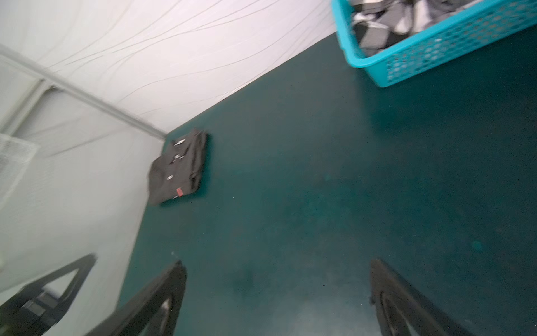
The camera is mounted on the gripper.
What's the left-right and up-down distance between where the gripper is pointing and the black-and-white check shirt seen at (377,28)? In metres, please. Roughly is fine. right: 0.19 m, up: 0.13 m
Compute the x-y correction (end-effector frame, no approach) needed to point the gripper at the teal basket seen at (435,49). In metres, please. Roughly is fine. right: 0.25 m, up: 0.10 m
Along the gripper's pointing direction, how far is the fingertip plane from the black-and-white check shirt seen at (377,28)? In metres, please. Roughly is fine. 0.32 m
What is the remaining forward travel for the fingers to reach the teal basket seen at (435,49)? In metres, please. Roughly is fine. 0.26 m
